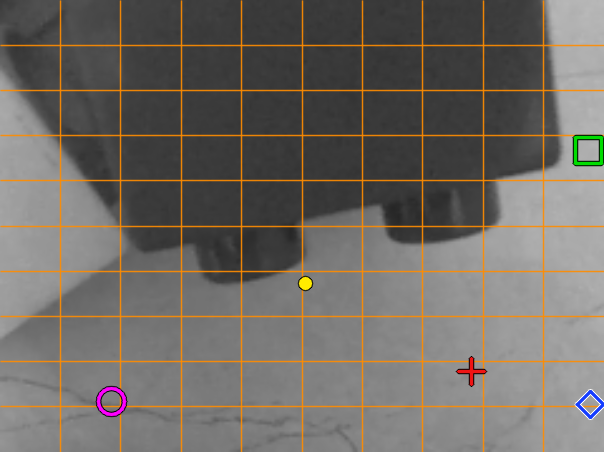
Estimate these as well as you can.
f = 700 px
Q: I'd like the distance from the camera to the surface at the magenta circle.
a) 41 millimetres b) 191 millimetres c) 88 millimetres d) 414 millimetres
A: c)
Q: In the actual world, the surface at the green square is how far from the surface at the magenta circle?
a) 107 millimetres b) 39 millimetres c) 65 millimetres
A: c)
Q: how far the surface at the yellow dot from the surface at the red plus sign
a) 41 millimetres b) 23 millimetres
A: b)
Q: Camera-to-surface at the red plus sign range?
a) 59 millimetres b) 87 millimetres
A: b)
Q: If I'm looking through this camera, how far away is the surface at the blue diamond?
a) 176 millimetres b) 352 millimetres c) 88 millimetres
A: c)
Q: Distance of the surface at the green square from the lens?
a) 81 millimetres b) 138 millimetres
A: a)
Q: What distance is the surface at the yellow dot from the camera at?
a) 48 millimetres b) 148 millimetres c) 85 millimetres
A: c)
